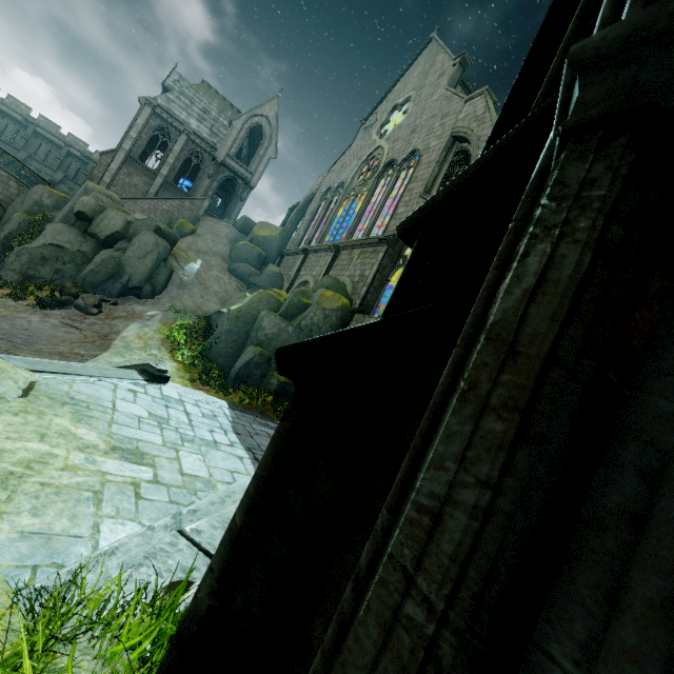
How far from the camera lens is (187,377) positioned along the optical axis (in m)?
14.6

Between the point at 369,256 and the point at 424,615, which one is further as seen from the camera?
the point at 369,256

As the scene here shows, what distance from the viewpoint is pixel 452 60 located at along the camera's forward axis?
23.0 m

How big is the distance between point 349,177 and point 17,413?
2845cm

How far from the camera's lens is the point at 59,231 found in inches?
761

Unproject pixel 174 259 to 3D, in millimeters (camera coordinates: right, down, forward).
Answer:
(-10584, -5035, 21922)

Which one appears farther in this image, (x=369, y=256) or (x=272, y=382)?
(x=369, y=256)

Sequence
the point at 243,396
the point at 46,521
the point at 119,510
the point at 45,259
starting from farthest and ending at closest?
the point at 45,259, the point at 243,396, the point at 119,510, the point at 46,521

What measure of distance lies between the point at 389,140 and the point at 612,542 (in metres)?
29.6

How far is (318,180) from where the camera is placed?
3434cm

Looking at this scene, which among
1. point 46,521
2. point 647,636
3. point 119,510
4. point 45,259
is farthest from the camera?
point 45,259

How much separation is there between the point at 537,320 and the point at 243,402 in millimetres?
12724

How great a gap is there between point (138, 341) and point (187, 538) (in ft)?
46.1

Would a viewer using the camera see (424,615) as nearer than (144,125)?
Yes

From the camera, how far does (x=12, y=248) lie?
868 inches

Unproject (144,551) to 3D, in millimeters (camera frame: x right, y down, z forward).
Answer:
(-2040, 2274, 3576)

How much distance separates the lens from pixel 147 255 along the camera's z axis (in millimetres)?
18953

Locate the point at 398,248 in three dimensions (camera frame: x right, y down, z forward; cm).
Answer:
(336, -485, 1838)

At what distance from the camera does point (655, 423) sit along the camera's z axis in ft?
2.00

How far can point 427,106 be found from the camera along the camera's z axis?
23.2 m

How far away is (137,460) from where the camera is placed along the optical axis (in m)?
5.38

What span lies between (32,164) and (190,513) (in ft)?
171

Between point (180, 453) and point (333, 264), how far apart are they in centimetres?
1852
